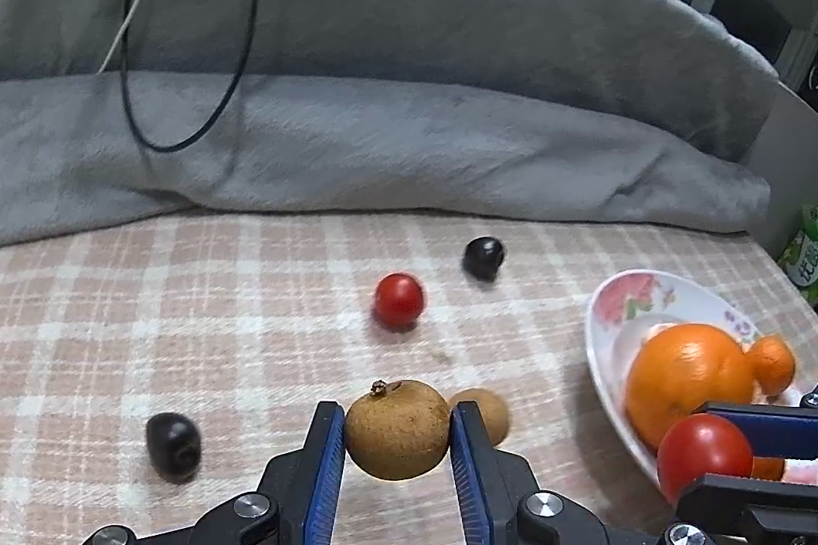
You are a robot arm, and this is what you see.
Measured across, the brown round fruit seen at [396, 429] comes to 2.6 cm.
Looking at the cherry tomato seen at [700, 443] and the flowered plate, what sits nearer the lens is the cherry tomato.
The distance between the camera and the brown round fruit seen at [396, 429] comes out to 10.9 cm.
